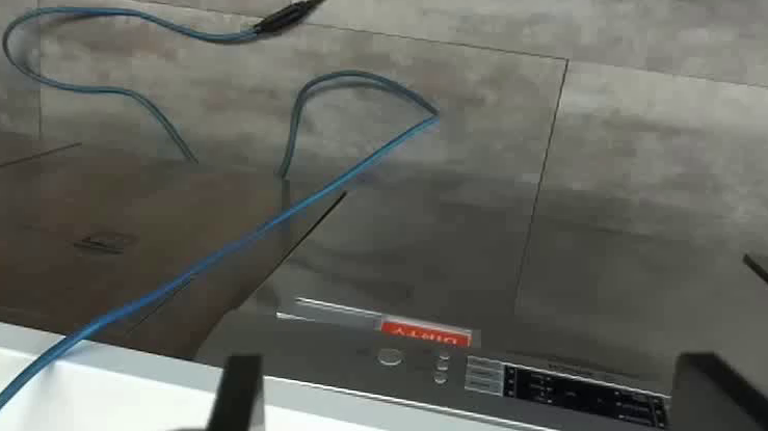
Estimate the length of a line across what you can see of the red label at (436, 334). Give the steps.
Actual span: about 7.9 cm
Opposite edges: (382, 325), (470, 341)
Apparent span = sqrt((470 - 382)^2 + (341 - 325)^2) = 89 px
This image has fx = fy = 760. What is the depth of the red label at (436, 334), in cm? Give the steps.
Depth = focal length * actual span / apparent span = 760 * 7.9 / 89 = 67.5 cm
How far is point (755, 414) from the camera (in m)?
0.131
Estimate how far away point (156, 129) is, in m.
1.391
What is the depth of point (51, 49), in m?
1.382
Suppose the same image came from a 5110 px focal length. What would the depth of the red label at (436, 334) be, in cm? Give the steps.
Depth = focal length * actual span / apparent span = 5110 * 7.9 / 89 = 453.6 cm
